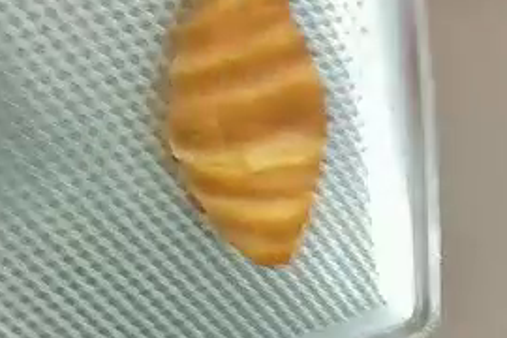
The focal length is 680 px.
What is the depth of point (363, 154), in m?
0.345
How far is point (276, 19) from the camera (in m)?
0.274
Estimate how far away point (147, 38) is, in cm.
29.7
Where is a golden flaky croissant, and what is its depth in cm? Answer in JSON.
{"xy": [246, 91], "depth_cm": 27.0}
